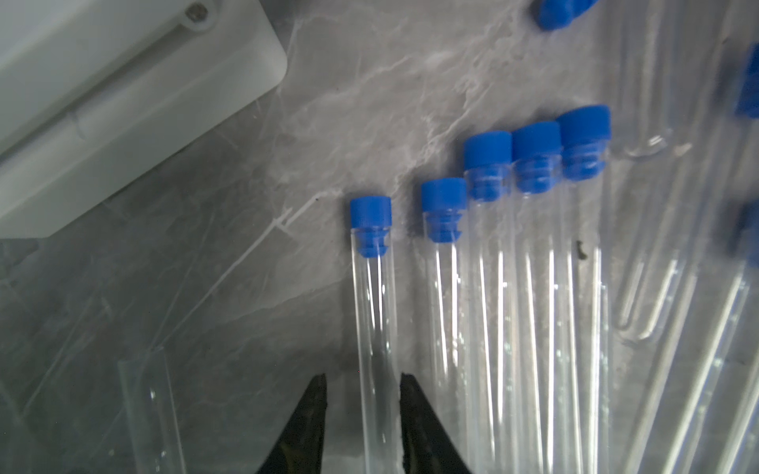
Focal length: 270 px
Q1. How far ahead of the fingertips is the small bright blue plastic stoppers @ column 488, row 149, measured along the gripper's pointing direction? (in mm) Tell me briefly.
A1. Estimated 30 mm.

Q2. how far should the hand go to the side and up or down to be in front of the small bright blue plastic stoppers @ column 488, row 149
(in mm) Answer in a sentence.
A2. That's 41 mm right and 73 mm up.

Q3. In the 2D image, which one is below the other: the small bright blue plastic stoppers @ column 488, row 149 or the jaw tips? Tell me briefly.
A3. The jaw tips appear below the small bright blue plastic stoppers @ column 488, row 149 in the 2D image.

